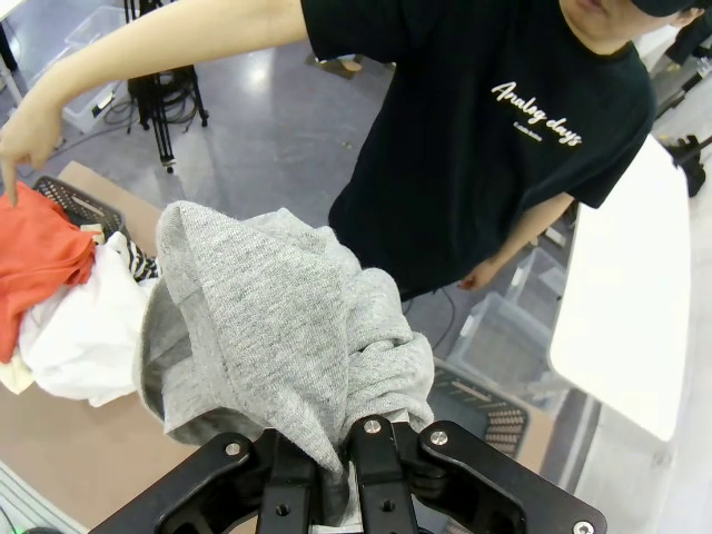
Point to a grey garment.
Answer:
(279, 323)

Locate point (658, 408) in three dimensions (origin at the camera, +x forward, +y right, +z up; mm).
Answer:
(891, 868, -376)

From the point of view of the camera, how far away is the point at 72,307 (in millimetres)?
483

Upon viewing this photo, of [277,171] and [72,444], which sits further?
[277,171]

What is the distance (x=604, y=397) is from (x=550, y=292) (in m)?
1.23

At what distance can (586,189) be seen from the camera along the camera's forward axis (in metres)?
0.57

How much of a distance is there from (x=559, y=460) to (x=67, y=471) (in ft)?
6.63

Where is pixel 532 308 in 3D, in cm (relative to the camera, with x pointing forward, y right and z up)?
(191.7, 88.9, -15.4)

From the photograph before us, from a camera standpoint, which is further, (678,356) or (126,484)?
(678,356)

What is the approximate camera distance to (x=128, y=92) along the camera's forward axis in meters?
1.71

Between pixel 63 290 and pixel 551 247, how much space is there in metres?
2.20

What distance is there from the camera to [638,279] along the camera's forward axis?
39.66 inches

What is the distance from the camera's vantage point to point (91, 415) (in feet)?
1.87

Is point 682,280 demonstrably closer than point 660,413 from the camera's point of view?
No

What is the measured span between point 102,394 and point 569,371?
3.080ft

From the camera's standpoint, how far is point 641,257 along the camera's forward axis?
40.99 inches

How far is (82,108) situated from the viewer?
58.77 inches

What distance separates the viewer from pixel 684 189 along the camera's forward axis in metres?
1.27
